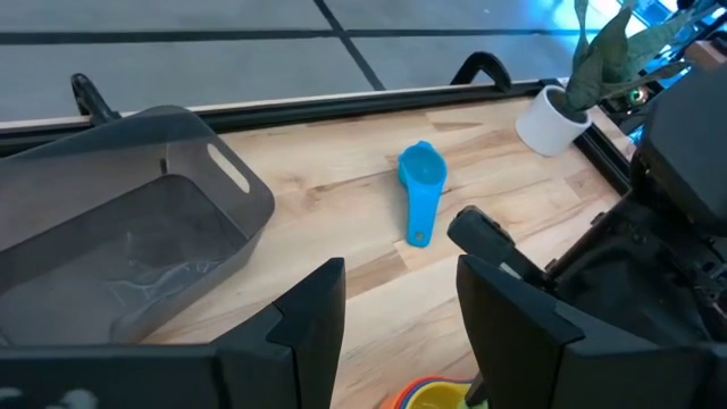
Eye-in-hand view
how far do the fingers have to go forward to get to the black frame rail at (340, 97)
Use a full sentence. Looking down the gripper's axis, the fingertips are behind the black frame rail at (340, 97) by 43.7 cm.
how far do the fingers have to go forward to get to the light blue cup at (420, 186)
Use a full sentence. Looking down the gripper's axis, the fingertips are behind the light blue cup at (420, 186) by 33.0 cm.
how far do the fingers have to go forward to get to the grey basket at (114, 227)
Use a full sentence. Looking down the gripper's axis, the fingertips are behind the grey basket at (114, 227) by 19.3 cm.
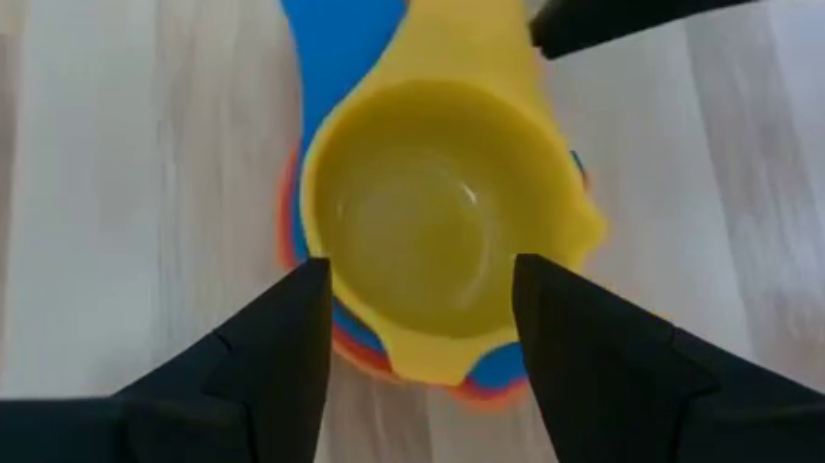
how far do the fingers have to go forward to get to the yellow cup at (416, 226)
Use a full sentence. Looking down the gripper's axis, the fingertips are behind the yellow cup at (416, 226) by 6.2 cm.
